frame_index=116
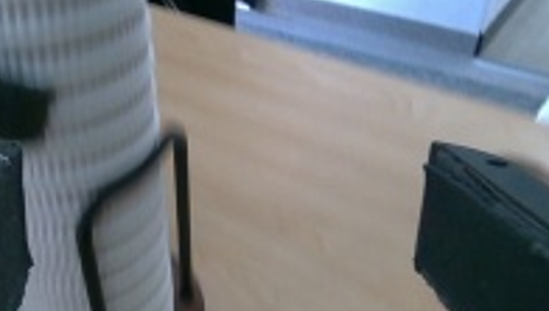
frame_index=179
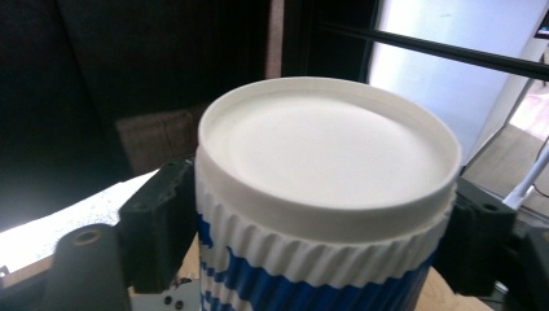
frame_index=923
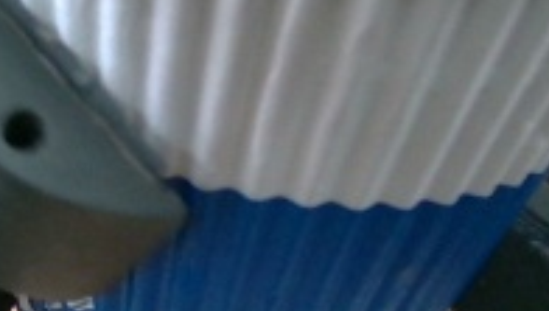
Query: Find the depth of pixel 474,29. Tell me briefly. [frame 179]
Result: Maybe 1302 mm.
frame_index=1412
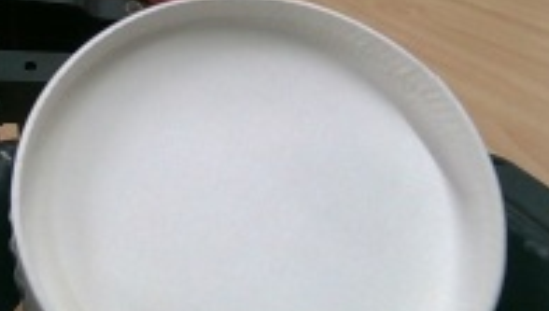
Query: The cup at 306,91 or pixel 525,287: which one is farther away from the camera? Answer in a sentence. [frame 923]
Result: The more distant is pixel 525,287.
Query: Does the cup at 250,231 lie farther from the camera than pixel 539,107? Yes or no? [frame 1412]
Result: no
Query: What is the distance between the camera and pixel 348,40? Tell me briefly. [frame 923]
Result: 41 mm, roughly.
